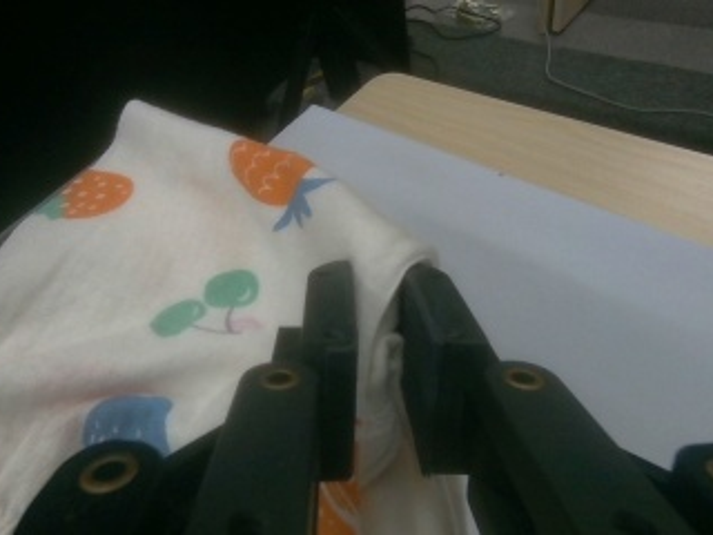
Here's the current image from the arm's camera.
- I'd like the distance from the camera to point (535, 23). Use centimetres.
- 164.1 centimetres
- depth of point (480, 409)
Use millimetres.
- 69 millimetres
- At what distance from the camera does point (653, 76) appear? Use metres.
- 1.385 metres
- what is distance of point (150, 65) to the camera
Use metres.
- 1.115 metres
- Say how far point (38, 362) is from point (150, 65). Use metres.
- 1.194 metres
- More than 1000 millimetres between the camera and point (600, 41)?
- yes
